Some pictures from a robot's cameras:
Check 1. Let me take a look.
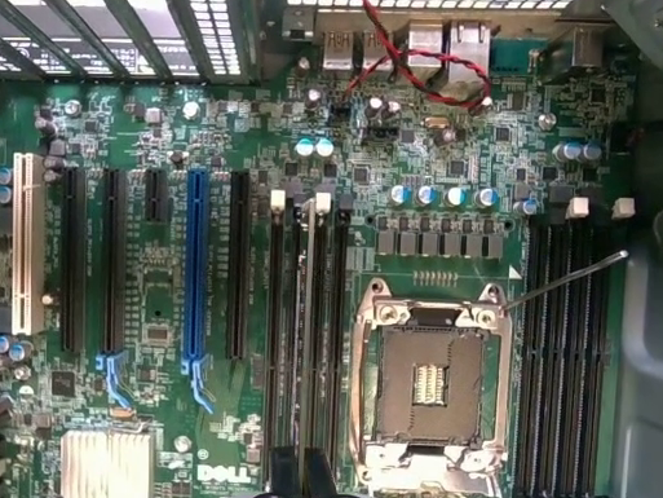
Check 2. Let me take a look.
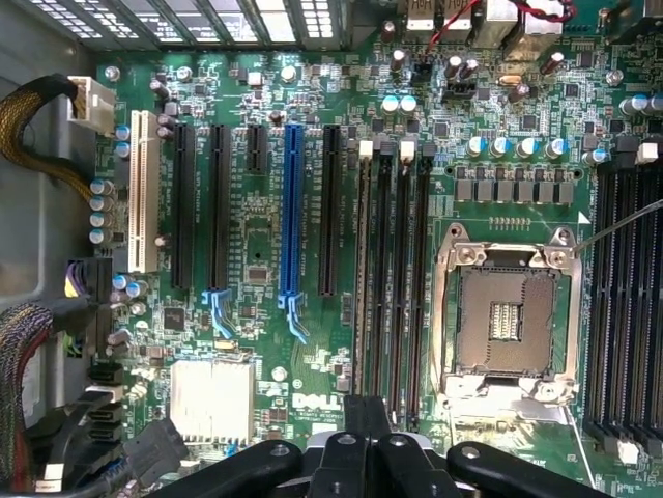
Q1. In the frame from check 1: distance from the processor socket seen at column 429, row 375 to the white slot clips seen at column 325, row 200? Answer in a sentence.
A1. The actual distance between the processor socket seen at column 429, row 375 and the white slot clips seen at column 325, row 200 is close to 10.1 centimeters.

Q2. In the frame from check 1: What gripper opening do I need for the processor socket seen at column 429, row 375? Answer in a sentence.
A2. Side to side, the width of the processor socket seen at column 429, row 375 is about 7.8 centimeters.

